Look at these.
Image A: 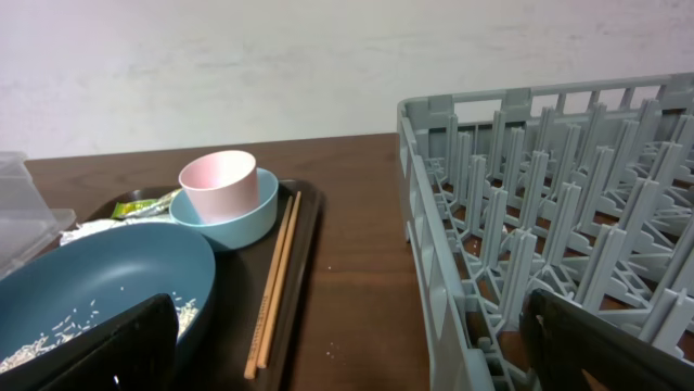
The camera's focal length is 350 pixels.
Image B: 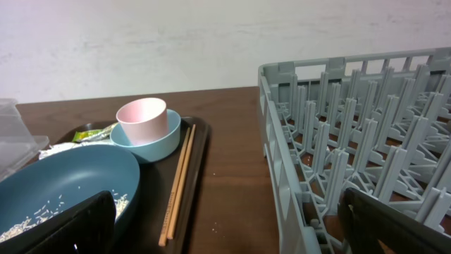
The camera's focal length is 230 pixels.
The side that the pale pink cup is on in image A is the left.
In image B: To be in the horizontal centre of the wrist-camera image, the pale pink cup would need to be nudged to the right.
